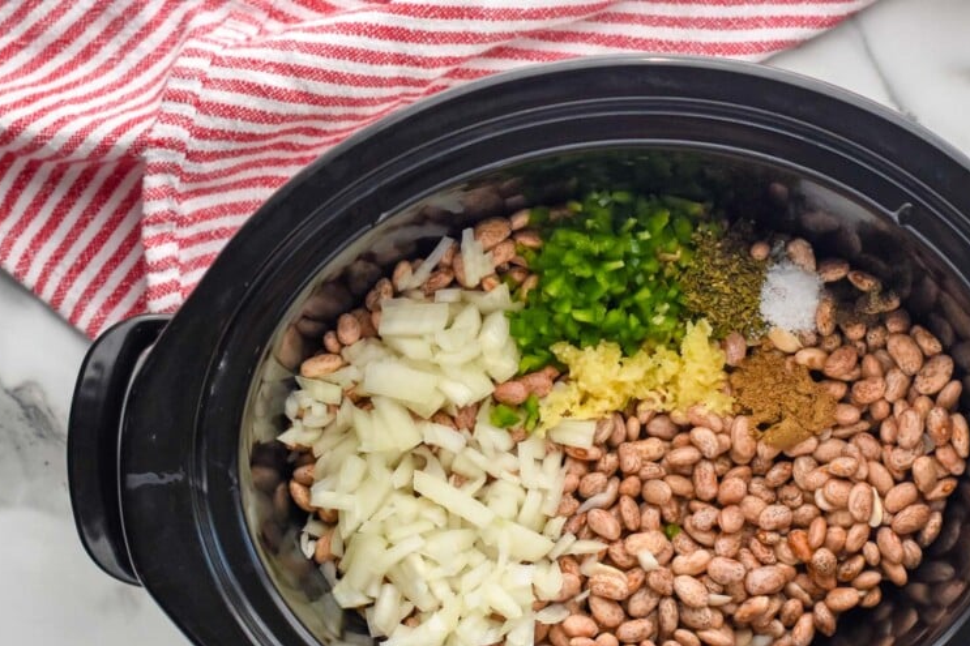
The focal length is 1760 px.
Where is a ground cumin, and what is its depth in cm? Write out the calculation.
Position in the image: (781, 398)
Edges: (740, 366), (821, 431)
Span in the image = √((821 - 740)² + (431 - 366)²) = 104 px
True span ≈ 4.3 cm
Distance from the camera = focal length × true span / span in the image = 1760 × 4.3 / 104 = 72.8 cm
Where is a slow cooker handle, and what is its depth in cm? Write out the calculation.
Position in the image: (105, 439)
Edges: (99, 567), (118, 324)
Span in the image = √((118 - 99)² + (567 - 324)²) = 244 px
True span ≈ 8.9 cm
Distance from the camera = focal length × true span / span in the image = 1760 × 8.9 / 244 = 64.2 cm
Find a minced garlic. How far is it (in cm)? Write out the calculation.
Position in the image: (639, 377)
Edges: (541, 401), (725, 367)
Span in the image = √((725 - 541)² + (401 - 367)²) = 187 px
True span ≈ 7.6 cm
Distance from the camera = focal length × true span / span in the image = 1760 × 7.6 / 187 = 71.5 cm
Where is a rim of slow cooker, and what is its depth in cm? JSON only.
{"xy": [213, 469], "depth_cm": 65.0}
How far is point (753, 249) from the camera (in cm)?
70.8
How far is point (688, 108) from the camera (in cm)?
64.0
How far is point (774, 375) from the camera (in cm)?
72.1
